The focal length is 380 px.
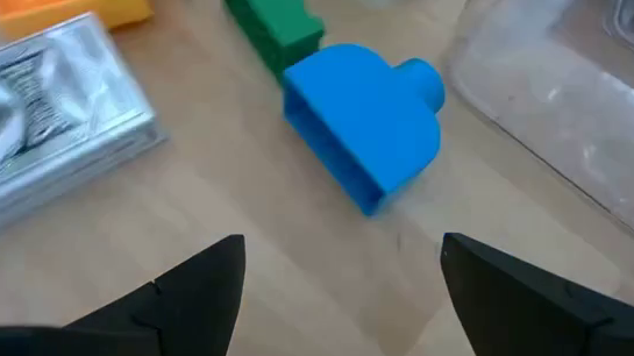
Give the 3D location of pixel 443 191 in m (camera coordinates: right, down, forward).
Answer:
(0.056, 0.006, 0.167)

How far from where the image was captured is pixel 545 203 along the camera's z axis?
168mm

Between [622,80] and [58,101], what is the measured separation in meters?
0.270

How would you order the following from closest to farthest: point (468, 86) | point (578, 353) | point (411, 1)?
point (578, 353), point (468, 86), point (411, 1)

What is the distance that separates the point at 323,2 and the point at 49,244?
176 mm

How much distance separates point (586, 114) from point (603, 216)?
54 millimetres

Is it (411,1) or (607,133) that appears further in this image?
(411,1)

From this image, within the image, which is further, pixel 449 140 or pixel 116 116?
pixel 449 140

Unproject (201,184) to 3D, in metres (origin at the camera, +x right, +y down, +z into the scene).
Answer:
(-0.049, 0.003, 0.159)

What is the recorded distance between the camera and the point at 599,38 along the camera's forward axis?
21.1cm

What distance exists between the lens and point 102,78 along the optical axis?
0.152m

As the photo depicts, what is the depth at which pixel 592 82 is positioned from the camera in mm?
198

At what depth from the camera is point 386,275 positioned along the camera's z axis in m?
0.150

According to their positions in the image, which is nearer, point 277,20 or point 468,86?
point 277,20

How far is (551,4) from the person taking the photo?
8.63 inches

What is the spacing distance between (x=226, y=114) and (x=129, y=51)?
0.200ft

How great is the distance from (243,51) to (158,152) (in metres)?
0.067

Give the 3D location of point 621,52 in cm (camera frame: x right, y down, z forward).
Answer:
(16.5, -6.8, 20.8)

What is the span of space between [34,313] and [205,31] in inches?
5.73

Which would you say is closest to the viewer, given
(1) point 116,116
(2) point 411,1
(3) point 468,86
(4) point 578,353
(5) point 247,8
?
(4) point 578,353

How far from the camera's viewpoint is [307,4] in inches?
8.04

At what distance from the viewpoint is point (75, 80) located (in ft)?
0.495

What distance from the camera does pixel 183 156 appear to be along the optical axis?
163 millimetres
